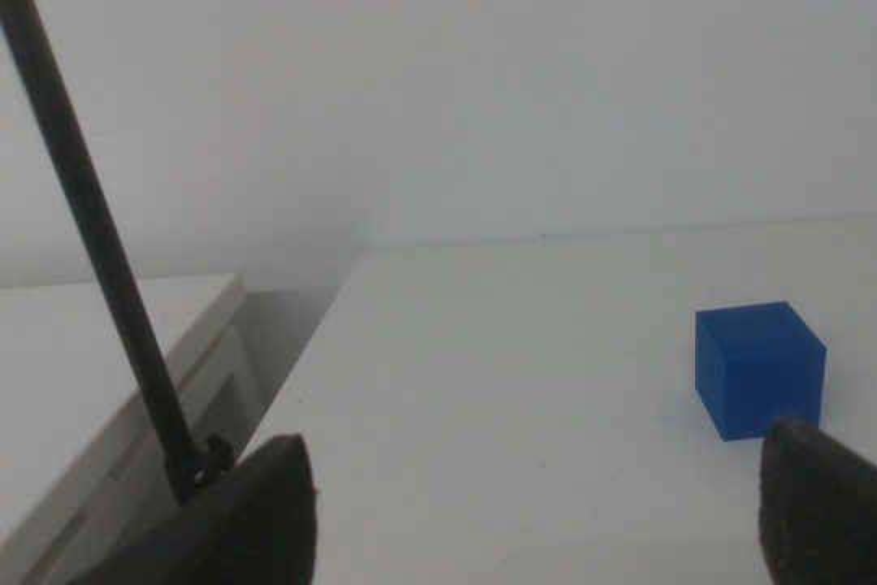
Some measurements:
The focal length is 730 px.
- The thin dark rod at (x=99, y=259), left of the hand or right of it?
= left
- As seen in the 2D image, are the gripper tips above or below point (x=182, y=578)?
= above
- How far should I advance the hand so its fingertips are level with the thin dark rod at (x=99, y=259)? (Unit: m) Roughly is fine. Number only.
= 0.31
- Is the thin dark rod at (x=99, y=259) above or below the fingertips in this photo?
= above
